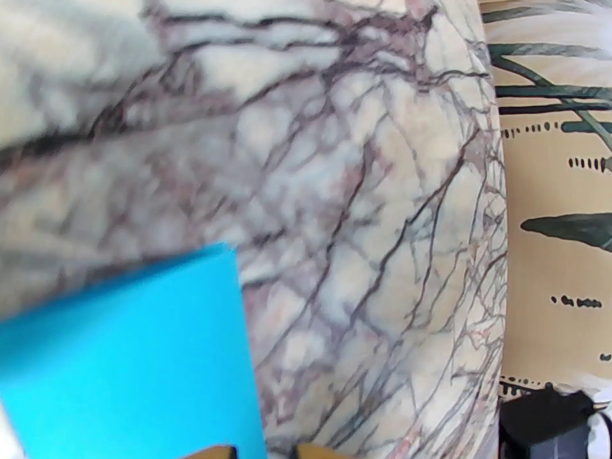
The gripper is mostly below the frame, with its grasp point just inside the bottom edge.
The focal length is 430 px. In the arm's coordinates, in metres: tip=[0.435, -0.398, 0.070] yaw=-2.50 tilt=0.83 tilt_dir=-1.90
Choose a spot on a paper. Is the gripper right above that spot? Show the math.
Paper: pixel (128, 368)
Spot straight below the gripper: (130, 382)
Gap right in the image ~ -0.001 m
Gap up in the image ~ 0.004 m
Image right, in the arm's axes = (cos(yaw), sin(yaw)) = (cos(-2.50), sin(-2.50)) = (-0.801, -0.598)
Image up, in the arm's axes = (-sin(yaw), cos(yaw)) = (0.598, -0.801)
Move = gap right * image right + gap up * image up = -0.001 * (-0.801, -0.598) + 0.004 * (0.598, -0.801) = (0.003, -0.003) m
New position = tip + move = (0.435, -0.398) + (0.003, -0.003) = (0.438, -0.401) m
Length of the move = sqrt(0.003**2 + (-0.003)**2) = 0.004 m
Lined up (within 0.02 m)? 0.004 < 0.02, so yes
